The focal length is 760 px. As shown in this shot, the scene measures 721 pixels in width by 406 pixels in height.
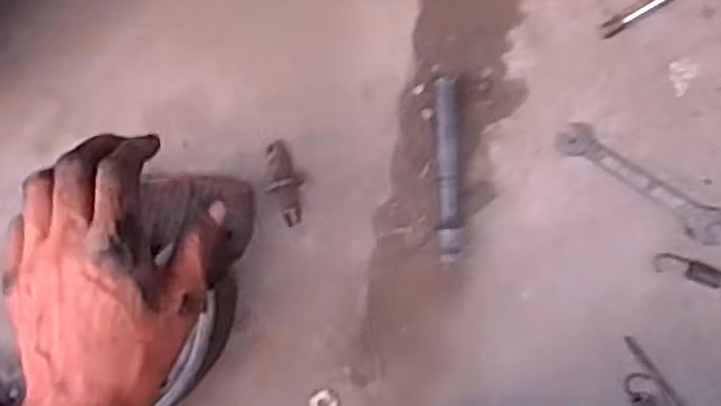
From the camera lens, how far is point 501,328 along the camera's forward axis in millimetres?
541

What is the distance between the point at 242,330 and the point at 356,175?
0.465 feet

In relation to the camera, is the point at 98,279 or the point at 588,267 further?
the point at 588,267

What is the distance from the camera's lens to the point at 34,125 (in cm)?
57.9

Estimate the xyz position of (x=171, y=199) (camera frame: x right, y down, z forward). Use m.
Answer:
(-0.131, -0.003, 0.554)

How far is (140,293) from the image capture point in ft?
1.373

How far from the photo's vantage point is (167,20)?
0.557 meters

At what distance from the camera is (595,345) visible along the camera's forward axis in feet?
1.737

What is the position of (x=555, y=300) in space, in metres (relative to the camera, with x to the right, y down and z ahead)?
(0.139, 0.069, 0.528)

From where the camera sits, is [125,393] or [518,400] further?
[518,400]

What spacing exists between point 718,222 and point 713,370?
0.105 m

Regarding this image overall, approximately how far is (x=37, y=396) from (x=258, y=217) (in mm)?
197

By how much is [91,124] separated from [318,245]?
185mm

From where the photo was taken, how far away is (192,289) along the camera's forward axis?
1.465 ft

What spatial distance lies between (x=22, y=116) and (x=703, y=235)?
493 mm

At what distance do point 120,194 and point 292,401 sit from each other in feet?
0.738

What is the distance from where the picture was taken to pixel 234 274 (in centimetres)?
56.9

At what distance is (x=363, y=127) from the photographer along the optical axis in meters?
0.549

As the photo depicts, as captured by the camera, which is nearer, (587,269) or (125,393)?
(125,393)

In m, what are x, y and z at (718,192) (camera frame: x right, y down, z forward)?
(0.252, -0.007, 0.509)

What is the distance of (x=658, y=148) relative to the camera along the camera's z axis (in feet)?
1.683
